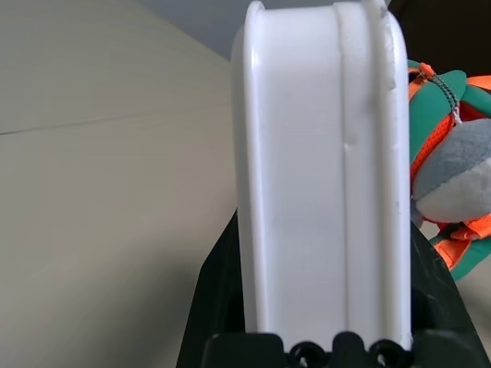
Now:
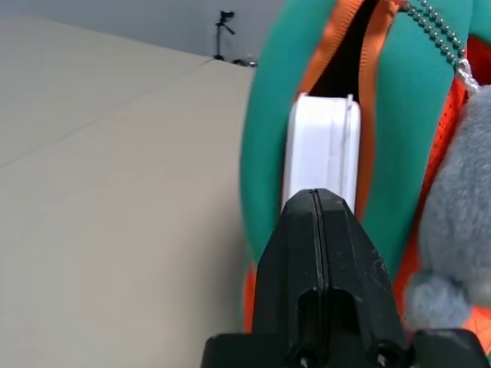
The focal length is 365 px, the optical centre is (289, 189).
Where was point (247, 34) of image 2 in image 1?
hidden
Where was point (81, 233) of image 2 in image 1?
[175, 186]
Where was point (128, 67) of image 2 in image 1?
[216, 76]
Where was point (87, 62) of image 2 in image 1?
[186, 61]
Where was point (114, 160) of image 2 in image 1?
[201, 143]
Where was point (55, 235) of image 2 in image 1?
[157, 180]
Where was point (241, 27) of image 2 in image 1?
hidden
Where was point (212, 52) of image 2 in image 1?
hidden
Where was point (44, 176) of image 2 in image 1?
[151, 135]
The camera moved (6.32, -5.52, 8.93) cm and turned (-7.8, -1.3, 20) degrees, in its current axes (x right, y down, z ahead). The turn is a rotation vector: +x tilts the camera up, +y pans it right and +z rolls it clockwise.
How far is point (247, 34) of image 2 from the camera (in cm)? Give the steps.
In image 1: hidden, so can't triangulate
Depth ≈ 264.1 cm
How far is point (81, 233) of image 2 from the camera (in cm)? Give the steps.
In image 1: (175, 186)
Lens distortion: small
Without the rotation = (175, 186) rotated by (7.8, 1.3, -20) degrees = (181, 175)
Disparity in x = 181 - 81 = 100 px
Pixels from centre = 181 - 289 = -108 px
Depth = (focal length · move right - pixels from centre · move ahead) / disparity = (365 · 6.32 - (-108) · 8.93) / 100 = (2306.8 - (-964.44)) / 100 = 3271.24 / 100 = 32.7 cm
